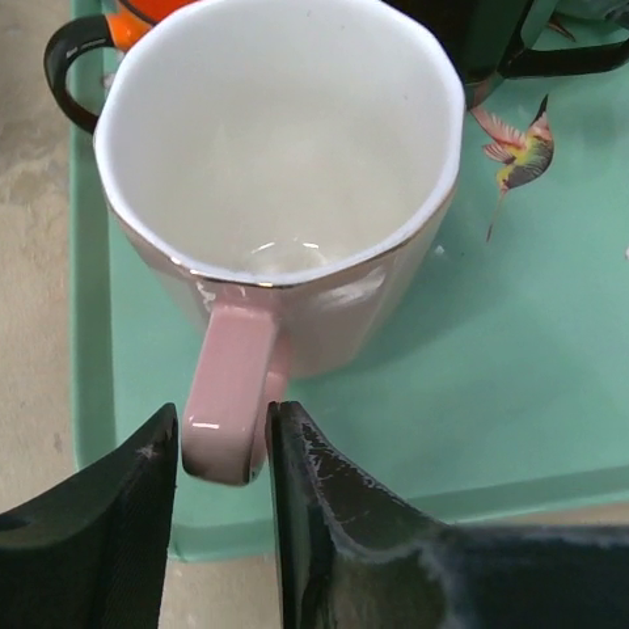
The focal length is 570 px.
**Right or left: which way to slide the gripper toward the orange mug located at (95,32)?**
left

**Right or left: which way to slide the gripper toward the tray located at (497,406)?**
right

**The tray located at (497,406): how far in front of the fingers, along the direction the hand points, in mm?**
36 mm

**In this picture, how far from the camera is the orange mug located at (95,32), in mm?**
190 mm

